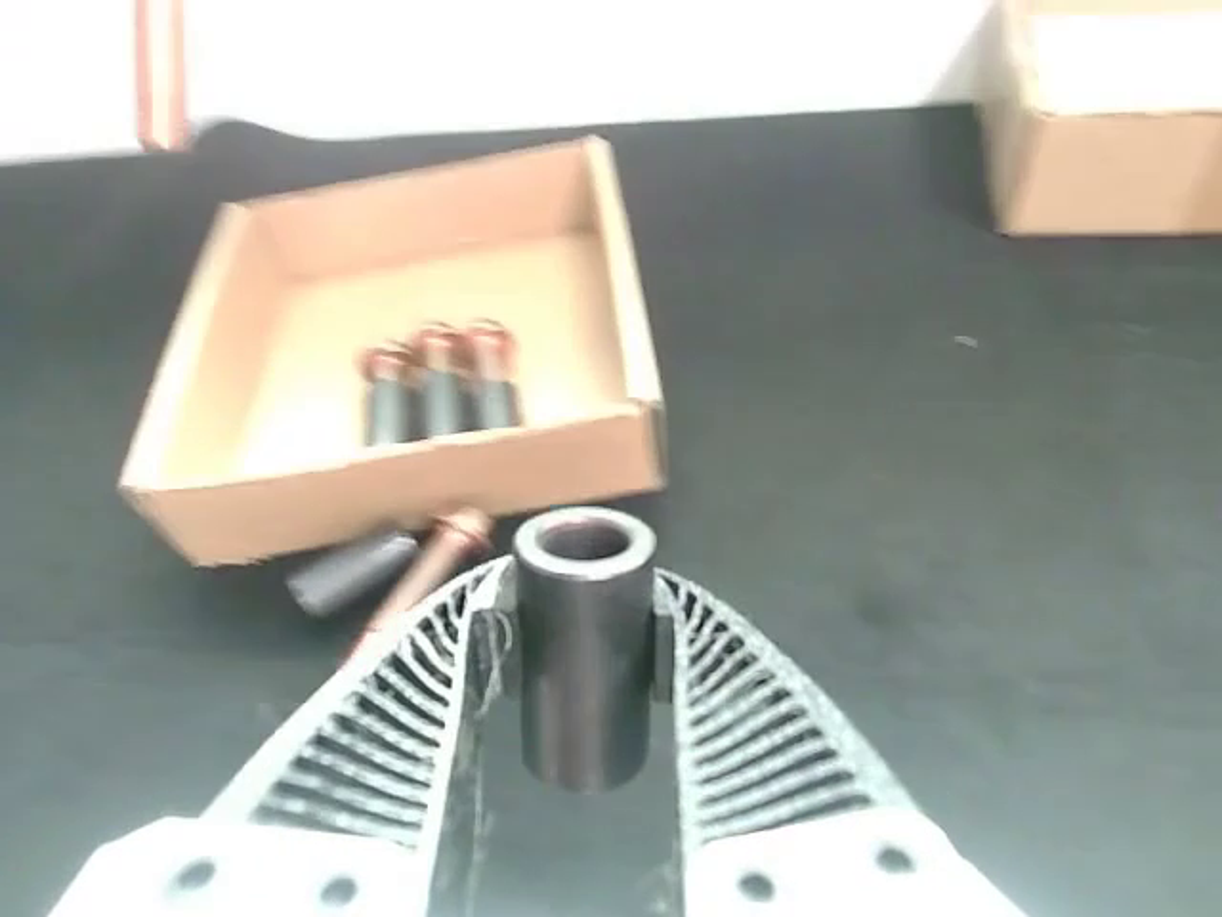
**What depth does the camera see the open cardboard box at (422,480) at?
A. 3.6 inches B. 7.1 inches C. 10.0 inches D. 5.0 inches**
C.

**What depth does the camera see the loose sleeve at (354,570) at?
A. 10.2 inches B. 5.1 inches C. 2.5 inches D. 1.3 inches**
A.

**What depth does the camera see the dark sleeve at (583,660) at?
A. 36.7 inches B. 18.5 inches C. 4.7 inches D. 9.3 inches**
C.

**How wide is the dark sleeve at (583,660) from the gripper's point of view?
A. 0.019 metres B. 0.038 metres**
A.

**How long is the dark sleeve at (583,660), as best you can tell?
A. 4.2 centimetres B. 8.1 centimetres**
A.

